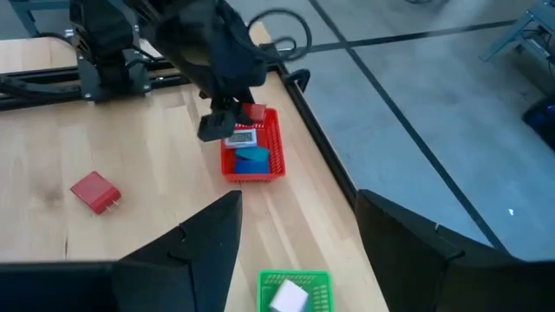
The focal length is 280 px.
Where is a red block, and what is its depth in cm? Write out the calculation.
Position in the image: (93, 189)
Endpoints: (83, 179), (109, 204)
Size in pixels = sqrt((109 - 83)^2 + (204 - 179)^2) = 36 px
Physical size: about 5.9 cm
Depth = focal length * physical size / size in pixels = 280 * 5.9 / 36 = 45.9 cm
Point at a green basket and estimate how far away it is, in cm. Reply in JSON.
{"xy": [313, 281], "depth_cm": 43.2}
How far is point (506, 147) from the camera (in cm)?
207.7
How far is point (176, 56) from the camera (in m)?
0.344
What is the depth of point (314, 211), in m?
0.544
